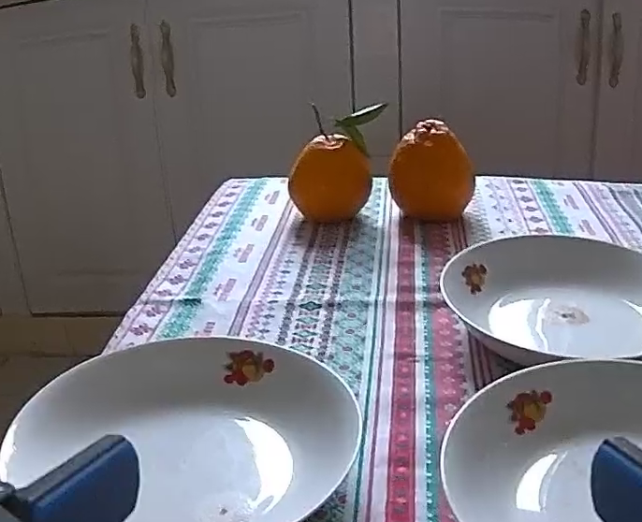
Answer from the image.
Q1. I'm checking: the spot at (554, 53) further than 3 m from the camera? Return a boolean.
A1. False

Q2. For this image, is the camera closer to the spot at (353, 186) or not, when compared with the spot at (394, 398)? Return a boolean.
A2. False

Q3. Please identify which of the spot at (51, 156) and the spot at (622, 302) is nearest the camera.
A3. The spot at (622, 302)

Q4. Estimate the camera's range to the spot at (366, 212).
A4. About 0.681 m

Q5. need distance the spot at (554, 53) to the spot at (369, 92)
A5. About 0.353 m

Q6. Looking at this photo, what's the depth of the spot at (369, 92)?
A6. About 1.254 m

Q7. Determine the distance from the spot at (394, 398) to the spot at (366, 212).
A7. About 0.308 m

